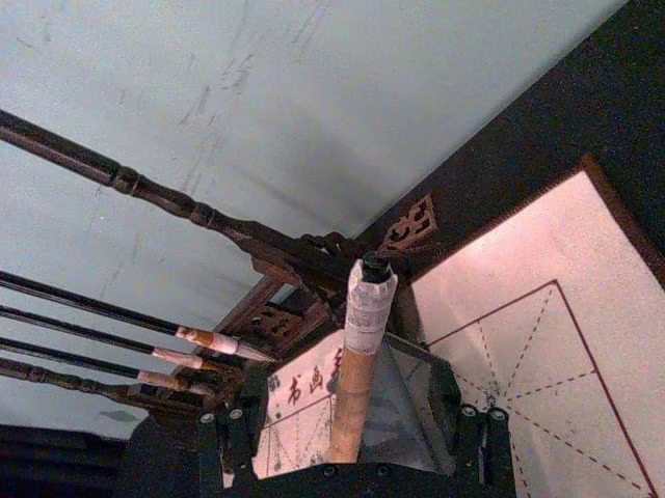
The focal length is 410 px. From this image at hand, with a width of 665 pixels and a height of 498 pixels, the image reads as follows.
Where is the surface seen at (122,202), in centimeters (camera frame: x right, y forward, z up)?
(-18.8, 36.8, 4.2)

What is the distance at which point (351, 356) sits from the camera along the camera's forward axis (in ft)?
0.47

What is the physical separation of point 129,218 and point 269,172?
5.80 inches

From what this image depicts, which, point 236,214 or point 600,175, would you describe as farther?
point 236,214

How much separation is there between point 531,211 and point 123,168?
0.741 feet

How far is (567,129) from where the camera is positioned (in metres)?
0.24

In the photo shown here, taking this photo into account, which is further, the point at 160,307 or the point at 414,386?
the point at 160,307

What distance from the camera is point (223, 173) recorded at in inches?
13.63

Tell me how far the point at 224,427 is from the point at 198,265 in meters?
0.33

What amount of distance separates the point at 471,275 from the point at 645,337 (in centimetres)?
10.2

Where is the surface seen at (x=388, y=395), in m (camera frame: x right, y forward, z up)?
(0.028, 0.199, -0.071)

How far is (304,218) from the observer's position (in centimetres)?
39.1

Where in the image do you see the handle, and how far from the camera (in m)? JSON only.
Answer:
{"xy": [353, 406], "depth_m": 0.166}

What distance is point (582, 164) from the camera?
223mm

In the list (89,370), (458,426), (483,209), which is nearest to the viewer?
(458,426)

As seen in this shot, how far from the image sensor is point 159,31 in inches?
10.04

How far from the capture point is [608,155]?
8.53 inches

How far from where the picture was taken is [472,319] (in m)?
0.25
